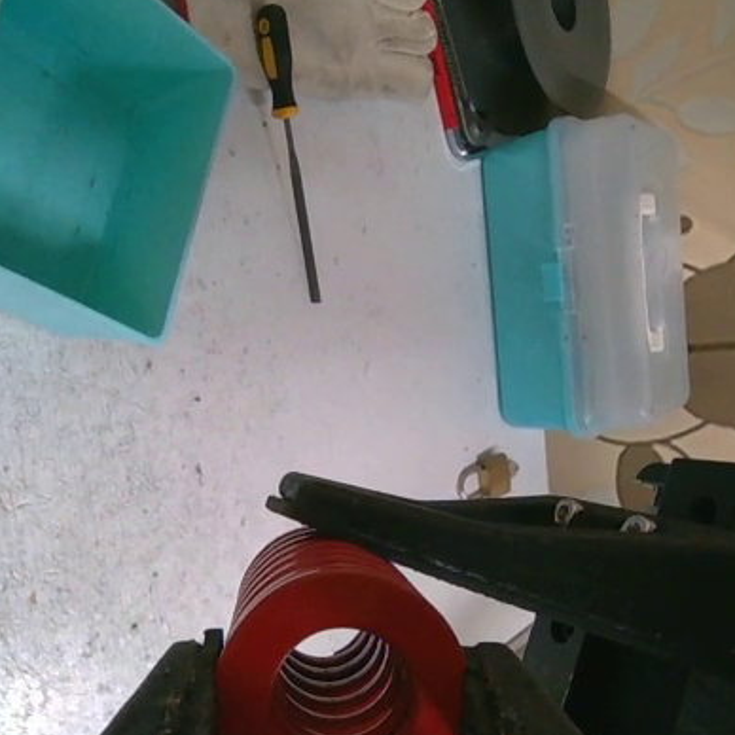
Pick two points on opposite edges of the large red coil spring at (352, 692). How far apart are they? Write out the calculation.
Actual span: about 3.1 cm
Endpoints: (223, 657), (458, 722)
Span in pixels = sqrt((458 - 223)^2 + (722 - 657)^2) = 244 px
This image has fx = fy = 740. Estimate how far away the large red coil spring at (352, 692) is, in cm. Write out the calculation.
Depth = focal length * actual span / span in pixels = 740 * 3.1 / 244 = 9.4 cm
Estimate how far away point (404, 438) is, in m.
0.571
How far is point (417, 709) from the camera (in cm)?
9.3
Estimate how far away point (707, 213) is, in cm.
67.2
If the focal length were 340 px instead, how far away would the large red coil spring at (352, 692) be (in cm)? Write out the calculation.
Depth = focal length * actual span / span in pixels = 340 * 3.1 / 244 = 4.3 cm
